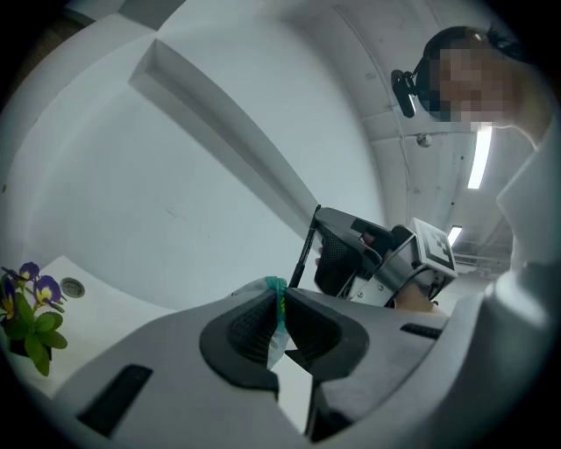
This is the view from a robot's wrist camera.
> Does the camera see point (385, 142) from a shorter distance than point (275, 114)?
No
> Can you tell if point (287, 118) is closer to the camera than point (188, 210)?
No
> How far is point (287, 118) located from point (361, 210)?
109.9 cm
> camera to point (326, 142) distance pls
73.9 cm
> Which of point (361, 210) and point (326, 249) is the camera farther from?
Point (361, 210)
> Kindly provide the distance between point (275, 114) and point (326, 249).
60.6 cm
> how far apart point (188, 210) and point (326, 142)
85.0 cm
